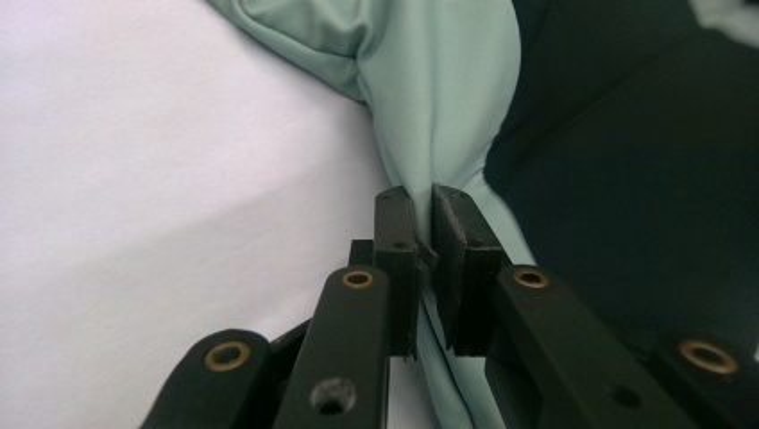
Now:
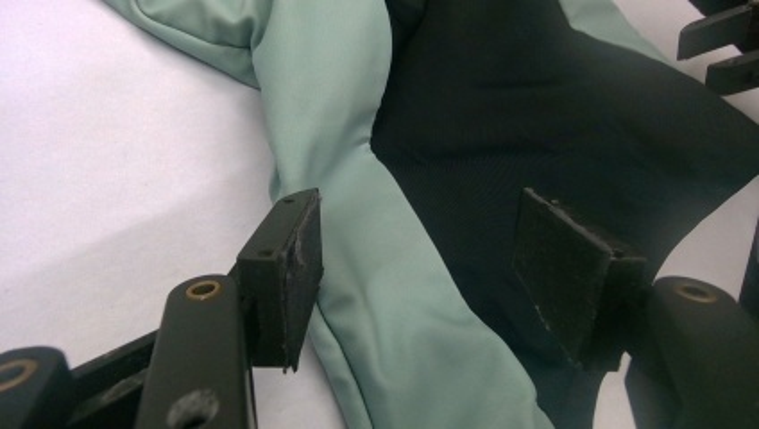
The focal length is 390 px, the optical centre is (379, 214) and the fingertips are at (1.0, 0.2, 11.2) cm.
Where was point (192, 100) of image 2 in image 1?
[288, 107]
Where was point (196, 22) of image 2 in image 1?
[301, 25]
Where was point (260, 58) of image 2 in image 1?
[372, 72]
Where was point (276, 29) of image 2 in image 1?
[397, 36]
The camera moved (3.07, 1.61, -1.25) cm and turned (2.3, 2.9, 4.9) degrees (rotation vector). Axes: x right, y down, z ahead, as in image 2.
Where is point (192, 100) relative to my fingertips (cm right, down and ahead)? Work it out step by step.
In image 1: (288, 107)
Lens distortion: small
Corrected for the turn = (288, 107) rotated by (-2.3, -2.9, -4.9) degrees = (260, 131)
Disparity in x = 260 - 192 = 68 px
Pixels from centre = 260 - 379 = -119 px
Depth = (focal length * move right - pixels from centre * move ahead) / disparity = (390 * 3.07 - (-119) * (-1.25)) / 68 = (1197.3 - 148.75) / 68 = 1048.55 / 68 = 15.4 cm
Right of the camera = (x - centre x) * depth / focal length = (192 - 379) * 15.4 / 390 = -7.4 cm
Down from the camera = (y - centre y) * depth / focal length = (100 - 214) * 15.4 / 390 = -4.5 cm
From the fingertips = (right, down, depth) - fingertips = (-7.4, -4.5, 15.4) - (1.0, 0.2, 11.2) = (-8.4, -4.7, 4.2) cm
Is that point where the fingertips would close? no
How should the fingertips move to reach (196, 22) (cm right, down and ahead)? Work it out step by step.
In image 1: (301, 25)
Lens distortion: small
Corrected for the turn = (301, 25) rotated by (-2.3, -2.9, -4.9) degrees = (267, 50)
Disparity in x = 267 - 196 = 71 px
Pixels from centre = 267 - 379 = -112 px
Depth = (focal length * move right - pixels from centre * move ahead) / disparity = (390 * 3.07 - (-112) * (-1.25)) / 71 = (1197.3 - 140) / 71 = 1057.3 / 71 = 14.9 cm
Right of the camera: about -7.1 cm
Down from the camera: about -7.5 cm
From the fingertips = (right, down, depth) - fingertips = (-7.1, -7.5, 14.9) - (1.0, 0.2, 11.2) = (-8.1, -7.7, 3.7) cm
Is that point where the fingertips would close? no
